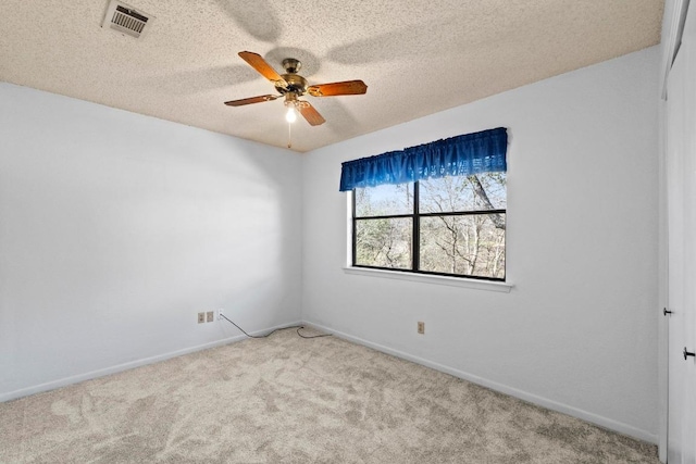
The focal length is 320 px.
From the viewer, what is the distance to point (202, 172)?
357 centimetres

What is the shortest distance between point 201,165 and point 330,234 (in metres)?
1.71

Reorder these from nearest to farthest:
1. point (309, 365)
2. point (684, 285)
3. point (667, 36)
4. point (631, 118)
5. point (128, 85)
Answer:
point (684, 285)
point (667, 36)
point (631, 118)
point (128, 85)
point (309, 365)

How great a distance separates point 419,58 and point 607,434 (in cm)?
274

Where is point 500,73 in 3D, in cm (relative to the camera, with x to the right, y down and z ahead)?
(111, -116, 232)

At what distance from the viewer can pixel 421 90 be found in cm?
261

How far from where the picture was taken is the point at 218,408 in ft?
7.69

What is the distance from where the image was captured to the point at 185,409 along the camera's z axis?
2328mm

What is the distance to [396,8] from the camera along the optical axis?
1.65 metres

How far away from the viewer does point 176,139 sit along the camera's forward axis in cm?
337

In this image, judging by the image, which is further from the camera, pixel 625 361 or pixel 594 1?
pixel 625 361

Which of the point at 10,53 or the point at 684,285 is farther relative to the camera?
the point at 10,53

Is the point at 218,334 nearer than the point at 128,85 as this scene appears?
No

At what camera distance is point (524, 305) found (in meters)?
2.49

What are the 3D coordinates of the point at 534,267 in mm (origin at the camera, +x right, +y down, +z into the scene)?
(1439, 277, 2455)

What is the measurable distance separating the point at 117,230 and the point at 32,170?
756mm

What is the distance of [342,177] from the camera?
13.0ft

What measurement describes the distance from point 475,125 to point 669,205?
1510mm

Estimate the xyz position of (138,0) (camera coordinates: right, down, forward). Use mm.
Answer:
(-1046, -1157, 1590)

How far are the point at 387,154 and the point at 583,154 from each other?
69.2 inches

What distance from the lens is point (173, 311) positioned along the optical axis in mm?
3336

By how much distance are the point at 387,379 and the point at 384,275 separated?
108 cm

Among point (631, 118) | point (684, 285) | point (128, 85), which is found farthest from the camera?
point (128, 85)
